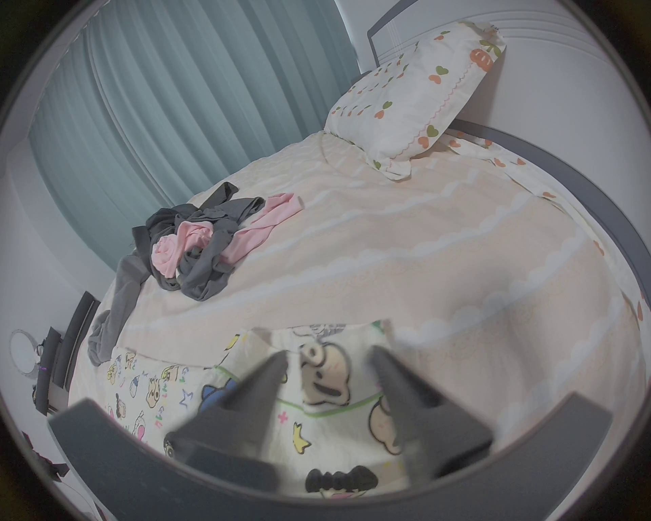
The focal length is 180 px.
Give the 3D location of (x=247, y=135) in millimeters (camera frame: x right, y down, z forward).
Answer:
(-522, -834, 959)

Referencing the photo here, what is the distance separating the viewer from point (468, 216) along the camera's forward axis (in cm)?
16.0

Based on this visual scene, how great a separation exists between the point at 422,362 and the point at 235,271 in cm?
23.5

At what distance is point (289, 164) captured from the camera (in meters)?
0.49

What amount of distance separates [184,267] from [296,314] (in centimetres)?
20.6

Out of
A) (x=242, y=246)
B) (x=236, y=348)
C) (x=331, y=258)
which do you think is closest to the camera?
(x=236, y=348)

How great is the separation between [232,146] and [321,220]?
1.22 metres

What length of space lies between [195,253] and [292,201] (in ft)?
0.59

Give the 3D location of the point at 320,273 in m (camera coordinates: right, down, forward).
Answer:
(-0.004, 0.012, 0.168)

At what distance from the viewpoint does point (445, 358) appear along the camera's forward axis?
0.302ft

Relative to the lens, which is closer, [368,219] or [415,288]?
[415,288]

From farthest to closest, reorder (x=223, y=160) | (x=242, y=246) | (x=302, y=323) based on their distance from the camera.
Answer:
(x=223, y=160) → (x=242, y=246) → (x=302, y=323)

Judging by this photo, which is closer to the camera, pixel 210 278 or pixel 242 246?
pixel 210 278

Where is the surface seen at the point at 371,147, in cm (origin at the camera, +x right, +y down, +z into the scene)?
(8.8, -21.4, 29.0)

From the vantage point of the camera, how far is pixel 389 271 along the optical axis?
14.8cm

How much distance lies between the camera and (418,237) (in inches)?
6.53

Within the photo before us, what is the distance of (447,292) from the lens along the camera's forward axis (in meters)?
0.12

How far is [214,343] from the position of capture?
0.491 ft

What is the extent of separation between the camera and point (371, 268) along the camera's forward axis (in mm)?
155

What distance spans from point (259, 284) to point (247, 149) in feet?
4.06

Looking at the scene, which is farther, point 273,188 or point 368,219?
point 273,188

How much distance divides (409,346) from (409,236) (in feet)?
0.36

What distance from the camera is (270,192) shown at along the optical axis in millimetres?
372
